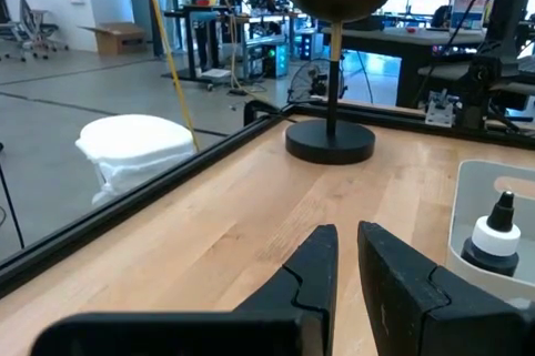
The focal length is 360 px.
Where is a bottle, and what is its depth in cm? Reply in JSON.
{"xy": [490, 253], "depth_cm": 23.4}
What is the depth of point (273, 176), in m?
0.521
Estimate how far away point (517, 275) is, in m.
0.347
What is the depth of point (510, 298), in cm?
23.0
